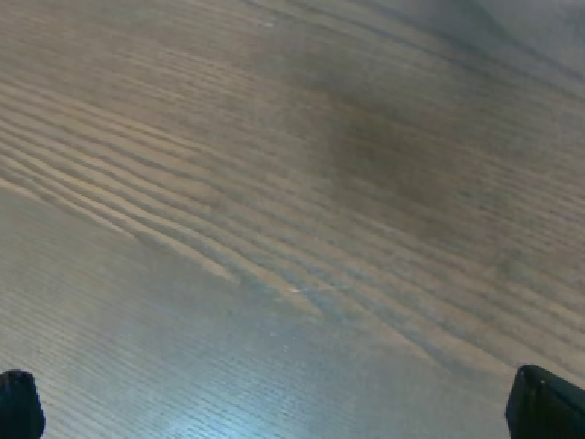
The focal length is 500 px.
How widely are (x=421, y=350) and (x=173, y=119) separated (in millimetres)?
231

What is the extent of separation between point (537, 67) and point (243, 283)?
24.7 centimetres

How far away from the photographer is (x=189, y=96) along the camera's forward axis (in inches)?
14.03

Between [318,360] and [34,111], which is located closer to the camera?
[318,360]

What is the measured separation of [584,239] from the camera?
1.053 ft

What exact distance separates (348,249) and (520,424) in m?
0.241

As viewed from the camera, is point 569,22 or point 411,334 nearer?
point 411,334

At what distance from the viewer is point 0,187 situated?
353mm

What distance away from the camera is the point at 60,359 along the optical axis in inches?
12.86

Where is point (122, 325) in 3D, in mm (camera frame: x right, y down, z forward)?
(-116, 72, 328)

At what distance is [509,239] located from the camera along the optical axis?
32.3 centimetres

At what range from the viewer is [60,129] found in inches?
14.10

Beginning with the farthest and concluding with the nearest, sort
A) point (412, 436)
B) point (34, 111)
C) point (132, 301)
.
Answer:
point (34, 111) > point (132, 301) > point (412, 436)

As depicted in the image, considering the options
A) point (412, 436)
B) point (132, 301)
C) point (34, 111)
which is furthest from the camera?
point (34, 111)

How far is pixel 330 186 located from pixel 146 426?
0.200 m

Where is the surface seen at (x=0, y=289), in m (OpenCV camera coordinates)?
(-0.209, 0.050, 0.338)

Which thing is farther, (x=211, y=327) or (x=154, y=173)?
(x=154, y=173)

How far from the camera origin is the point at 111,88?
1.186 feet

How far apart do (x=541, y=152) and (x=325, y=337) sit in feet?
0.611

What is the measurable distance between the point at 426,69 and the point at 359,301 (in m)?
0.167

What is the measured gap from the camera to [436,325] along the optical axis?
0.316 m

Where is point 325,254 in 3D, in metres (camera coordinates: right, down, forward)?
(0.021, 0.023, 0.329)

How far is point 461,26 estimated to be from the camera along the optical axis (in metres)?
0.353
